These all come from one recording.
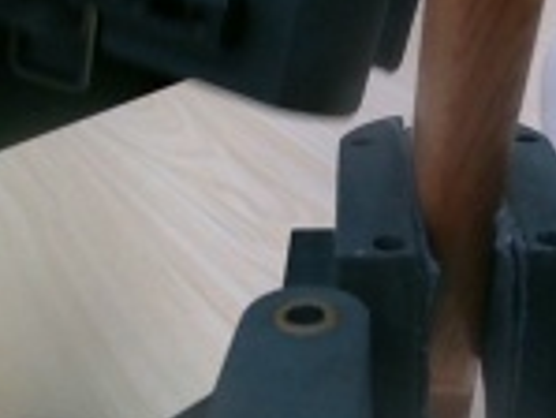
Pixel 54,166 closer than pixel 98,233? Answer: no
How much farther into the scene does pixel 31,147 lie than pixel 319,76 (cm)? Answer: 41.2
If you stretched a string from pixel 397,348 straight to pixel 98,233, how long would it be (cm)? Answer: 35.9
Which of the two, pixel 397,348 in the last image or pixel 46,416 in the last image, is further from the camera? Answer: pixel 46,416 in the last image
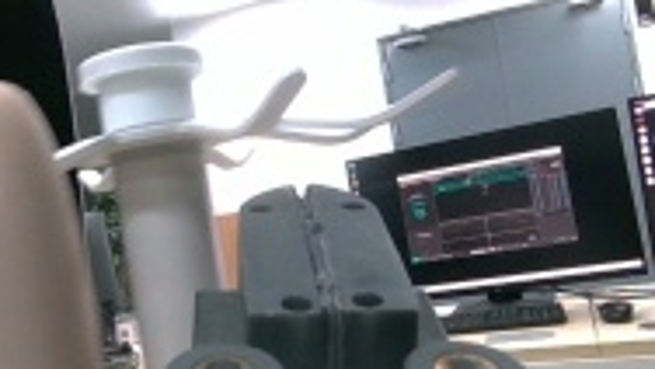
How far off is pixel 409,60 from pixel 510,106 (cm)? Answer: 60.3
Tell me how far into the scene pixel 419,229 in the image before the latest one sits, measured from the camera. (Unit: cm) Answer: 8.5
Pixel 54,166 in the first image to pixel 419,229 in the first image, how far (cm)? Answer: 44.0
